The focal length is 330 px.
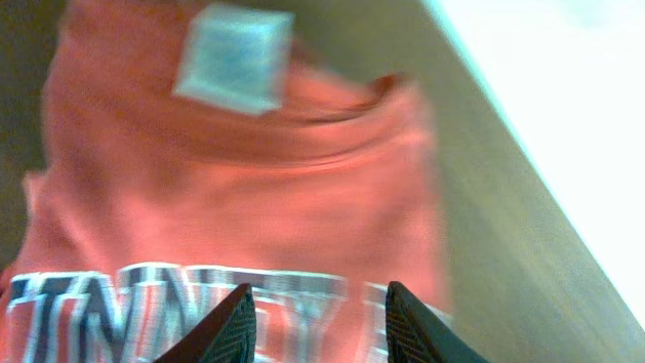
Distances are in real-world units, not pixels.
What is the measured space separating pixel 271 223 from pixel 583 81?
38.6 cm

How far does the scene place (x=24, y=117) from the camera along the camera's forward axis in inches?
7.47

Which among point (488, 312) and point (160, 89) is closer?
point (160, 89)

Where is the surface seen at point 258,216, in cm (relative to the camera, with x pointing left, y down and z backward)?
(4.6, 2.6, -24.1)

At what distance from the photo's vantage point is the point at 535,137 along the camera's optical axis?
45.7cm

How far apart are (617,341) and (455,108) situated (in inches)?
19.63

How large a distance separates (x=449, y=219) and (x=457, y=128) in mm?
107

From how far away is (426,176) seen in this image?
0.349m

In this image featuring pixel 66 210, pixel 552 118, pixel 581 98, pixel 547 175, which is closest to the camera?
pixel 66 210

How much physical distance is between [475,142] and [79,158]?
15.16 inches

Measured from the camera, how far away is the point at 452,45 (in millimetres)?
393

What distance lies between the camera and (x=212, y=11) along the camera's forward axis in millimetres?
247

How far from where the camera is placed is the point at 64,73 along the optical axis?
20.0 centimetres

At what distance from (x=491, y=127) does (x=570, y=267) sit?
254 millimetres

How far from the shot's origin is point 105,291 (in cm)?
19.4

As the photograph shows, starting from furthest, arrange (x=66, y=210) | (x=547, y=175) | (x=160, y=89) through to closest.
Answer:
(x=547, y=175) > (x=160, y=89) > (x=66, y=210)

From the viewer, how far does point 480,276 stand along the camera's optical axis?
1.243 ft

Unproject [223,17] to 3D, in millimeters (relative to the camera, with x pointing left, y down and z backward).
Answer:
(75, -123, -250)

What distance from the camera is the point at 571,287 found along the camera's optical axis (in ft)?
1.572

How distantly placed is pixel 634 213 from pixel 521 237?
17.5 centimetres

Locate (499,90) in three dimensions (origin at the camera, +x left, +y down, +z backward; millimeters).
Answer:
(-232, -119, -434)

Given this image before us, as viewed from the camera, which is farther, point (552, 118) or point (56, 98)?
point (552, 118)
